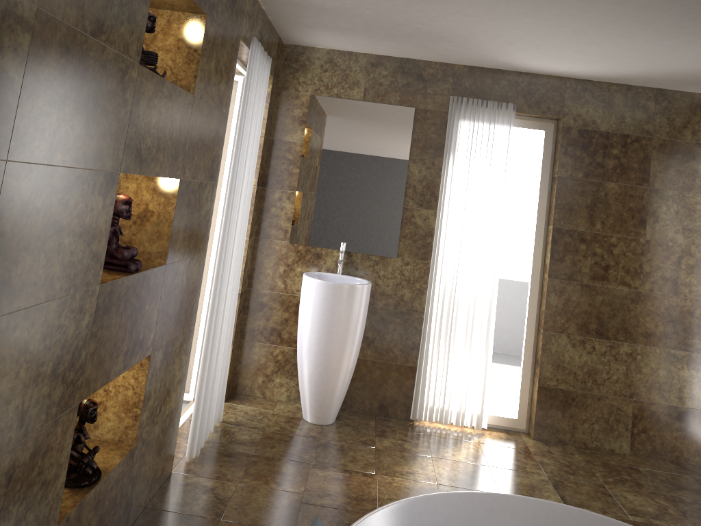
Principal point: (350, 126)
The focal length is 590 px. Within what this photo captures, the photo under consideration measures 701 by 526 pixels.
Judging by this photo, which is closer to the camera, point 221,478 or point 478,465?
point 221,478

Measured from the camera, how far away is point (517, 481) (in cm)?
331

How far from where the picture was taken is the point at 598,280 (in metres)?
4.08

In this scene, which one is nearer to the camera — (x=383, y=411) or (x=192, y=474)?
(x=192, y=474)

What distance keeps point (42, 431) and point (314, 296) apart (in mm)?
2226

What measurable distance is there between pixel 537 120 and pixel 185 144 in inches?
110

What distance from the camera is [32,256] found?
1469 mm

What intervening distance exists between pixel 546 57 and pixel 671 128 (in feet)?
3.82

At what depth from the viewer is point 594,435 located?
3.96 meters

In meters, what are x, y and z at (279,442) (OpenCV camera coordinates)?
(-0.41, 1.82, 3.40)

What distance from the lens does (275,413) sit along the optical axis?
12.6ft

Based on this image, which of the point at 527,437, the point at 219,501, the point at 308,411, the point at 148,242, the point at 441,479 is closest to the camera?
the point at 148,242

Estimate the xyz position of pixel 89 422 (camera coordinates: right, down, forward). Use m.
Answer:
(-0.91, 1.03, 2.07)

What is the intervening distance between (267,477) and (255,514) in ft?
1.14

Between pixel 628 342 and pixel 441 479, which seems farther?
pixel 628 342

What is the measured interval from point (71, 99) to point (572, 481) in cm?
346

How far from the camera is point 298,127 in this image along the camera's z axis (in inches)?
169

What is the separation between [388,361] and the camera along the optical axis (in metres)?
4.08

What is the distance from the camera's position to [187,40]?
8.38 feet

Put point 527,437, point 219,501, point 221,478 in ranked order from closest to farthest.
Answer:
point 219,501
point 221,478
point 527,437

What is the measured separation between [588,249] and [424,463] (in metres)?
1.78

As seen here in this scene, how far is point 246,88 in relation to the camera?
3.27 m

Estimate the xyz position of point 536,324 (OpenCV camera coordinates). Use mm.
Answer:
(1313, 1399, 4179)
